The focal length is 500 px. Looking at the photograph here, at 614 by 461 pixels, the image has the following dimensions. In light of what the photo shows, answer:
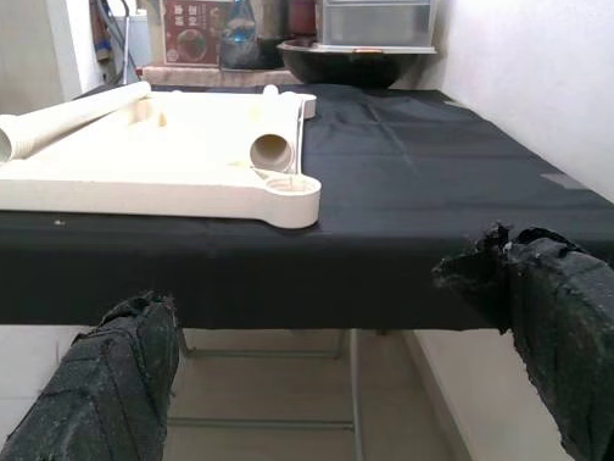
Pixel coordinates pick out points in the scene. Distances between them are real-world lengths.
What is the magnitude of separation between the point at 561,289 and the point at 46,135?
0.607m

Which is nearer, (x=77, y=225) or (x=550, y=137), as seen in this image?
(x=77, y=225)

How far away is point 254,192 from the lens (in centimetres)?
45.8

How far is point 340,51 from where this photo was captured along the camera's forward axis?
3.777 feet

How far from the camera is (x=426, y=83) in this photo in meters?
1.282

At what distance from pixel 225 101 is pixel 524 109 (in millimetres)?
500

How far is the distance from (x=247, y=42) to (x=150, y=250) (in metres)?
1.241

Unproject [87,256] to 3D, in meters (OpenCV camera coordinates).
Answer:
(-0.198, 0.023, 0.435)

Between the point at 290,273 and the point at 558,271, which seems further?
the point at 290,273

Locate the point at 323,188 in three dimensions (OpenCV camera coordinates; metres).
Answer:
(0.017, -0.047, 0.556)

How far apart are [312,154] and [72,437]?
634mm

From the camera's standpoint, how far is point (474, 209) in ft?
1.709

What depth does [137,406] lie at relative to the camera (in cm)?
7.9

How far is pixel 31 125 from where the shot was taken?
540mm

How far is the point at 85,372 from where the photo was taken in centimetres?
7.2

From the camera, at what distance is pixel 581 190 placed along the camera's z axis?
1.917ft

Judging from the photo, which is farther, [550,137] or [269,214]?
[550,137]

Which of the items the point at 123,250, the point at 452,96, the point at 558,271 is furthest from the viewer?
the point at 452,96

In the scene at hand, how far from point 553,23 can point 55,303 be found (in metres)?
0.758

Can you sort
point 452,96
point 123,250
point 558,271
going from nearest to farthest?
point 558,271, point 123,250, point 452,96

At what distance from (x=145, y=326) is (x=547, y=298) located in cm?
6.9

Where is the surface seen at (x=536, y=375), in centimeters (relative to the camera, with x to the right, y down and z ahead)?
(4.1, 2.6, 8.9)

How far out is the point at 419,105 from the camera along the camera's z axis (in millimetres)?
1028
